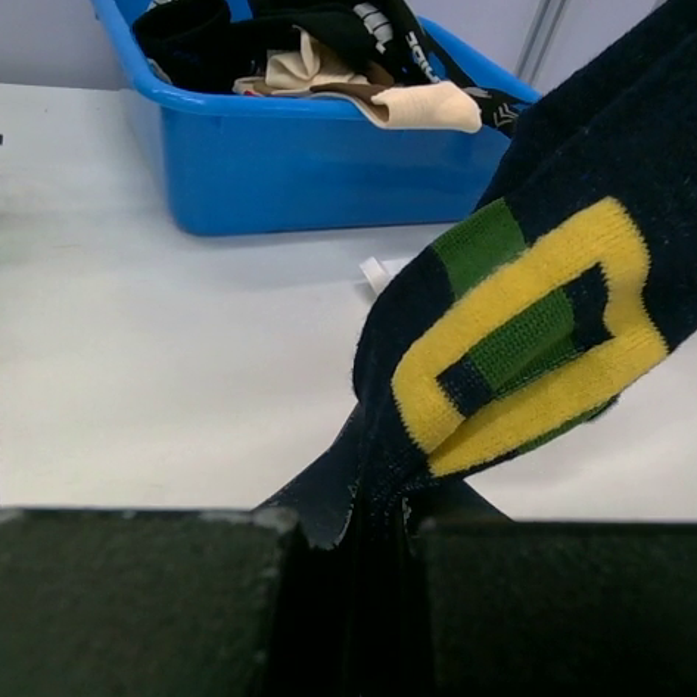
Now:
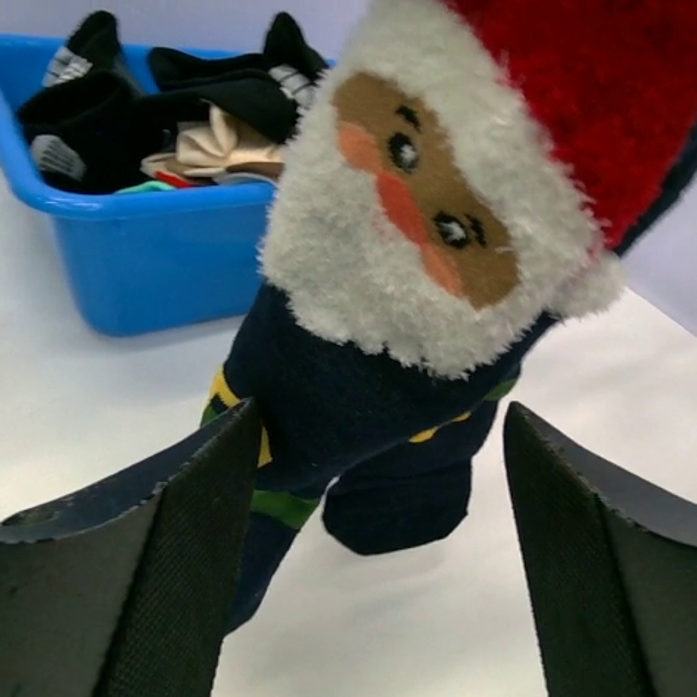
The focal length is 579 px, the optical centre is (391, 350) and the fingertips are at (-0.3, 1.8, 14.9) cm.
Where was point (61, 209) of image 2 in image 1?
[170, 101]
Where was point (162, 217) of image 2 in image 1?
[258, 119]
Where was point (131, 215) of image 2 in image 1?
[231, 114]
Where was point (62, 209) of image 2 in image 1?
[171, 101]
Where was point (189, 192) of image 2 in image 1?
[281, 100]
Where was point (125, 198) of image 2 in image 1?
[227, 97]
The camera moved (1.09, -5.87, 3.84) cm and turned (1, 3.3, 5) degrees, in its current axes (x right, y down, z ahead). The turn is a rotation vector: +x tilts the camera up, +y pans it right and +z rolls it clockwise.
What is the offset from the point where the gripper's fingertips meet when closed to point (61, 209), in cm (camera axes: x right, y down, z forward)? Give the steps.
Same point in image 1: (170, 101)
Lens distortion: small
With the camera's turn undone = (170, 101) rotated by (-1, -3.3, -5) degrees = (112, 129)
Shift in y = 129 - 209 = -80 px
Pixels from centre = 129 - 350 = -221 px
Depth = (focal length * move down - pixels from centre * move ahead) / shift = (579 * (-5.87) - (-221) * 3.84) / (-80) = (-3398.73 - (-848.64)) / (-80) = -2550.09 / (-80) = 31.9 cm
Right of the camera: about -18.4 cm
Down from the camera: about -7.8 cm
From the fingertips = (right, down, depth) - fingertips = (-18.4, -7.8, 31.9) - (-0.3, 1.8, 14.9) = (-18.1, -9.6, 17.0) cm
Would closing now pinch that exact spot? no
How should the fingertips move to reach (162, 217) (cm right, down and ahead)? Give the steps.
Same point in image 1: (258, 119)
Lens distortion: small
With the camera's turn undone = (258, 119) rotated by (-1, -3.3, -5) degrees = (204, 141)
Shift in y = 141 - 217 = -76 px
Pixels from centre = 141 - 350 = -209 px
Depth = (focal length * move down - pixels from centre * move ahead) / shift = (579 * (-5.87) - (-209) * 3.84) / (-76) = (-3398.73 - (-802.56)) / (-76) = -2596.17 / (-76) = 34.2 cm
Right of the camera = (x - centre x) * depth / focal length = (162 - 391) * 34.2 / 579 = -13.5 cm
Down from the camera = (y - centre y) * depth / focal length = (217 - 350) * 34.2 / 579 = -7.9 cm
From the fingertips = (right, down, depth) - fingertips = (-13.5, -7.9, 34.2) - (-0.3, 1.8, 14.9) = (-13.2, -9.7, 19.3) cm
Would closing now pinch that exact spot? no
